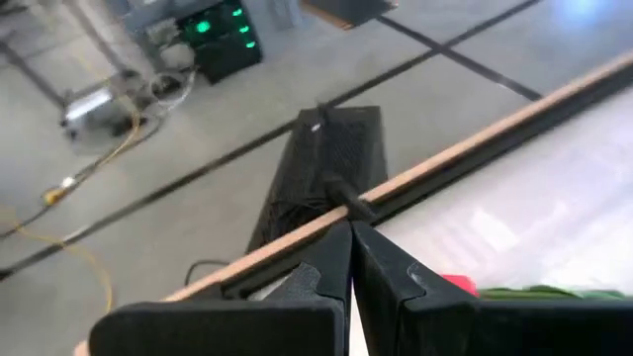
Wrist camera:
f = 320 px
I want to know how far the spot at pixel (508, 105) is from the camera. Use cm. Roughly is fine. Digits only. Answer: 156
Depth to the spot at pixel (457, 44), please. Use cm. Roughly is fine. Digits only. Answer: 199
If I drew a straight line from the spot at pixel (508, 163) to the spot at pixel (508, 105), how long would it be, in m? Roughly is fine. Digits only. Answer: 1.45
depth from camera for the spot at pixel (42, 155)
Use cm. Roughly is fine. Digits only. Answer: 236
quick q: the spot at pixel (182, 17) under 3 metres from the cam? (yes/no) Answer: Yes
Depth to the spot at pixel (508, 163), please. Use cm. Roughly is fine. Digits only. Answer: 35
